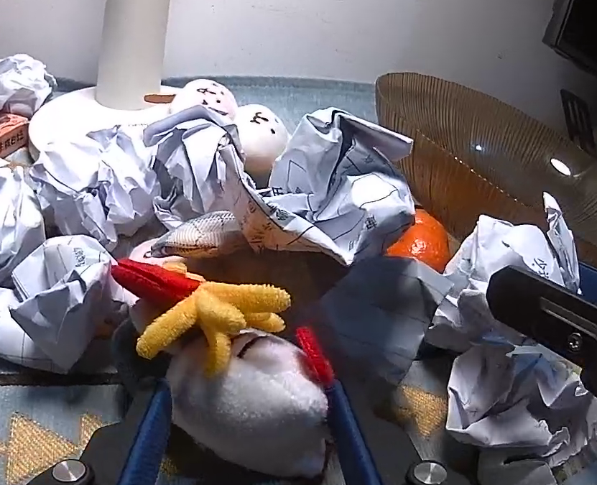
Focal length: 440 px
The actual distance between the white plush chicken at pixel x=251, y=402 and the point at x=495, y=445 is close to 9.6 cm.
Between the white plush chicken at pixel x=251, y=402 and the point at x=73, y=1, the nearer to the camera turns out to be the white plush chicken at pixel x=251, y=402.
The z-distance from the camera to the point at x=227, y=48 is 37.2 cm.
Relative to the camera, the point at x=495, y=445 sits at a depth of 13.9 cm.
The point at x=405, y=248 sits 20.0 cm from the camera.
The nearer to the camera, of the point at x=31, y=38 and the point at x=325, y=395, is the point at x=325, y=395.
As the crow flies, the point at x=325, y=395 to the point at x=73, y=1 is 36.4 cm.
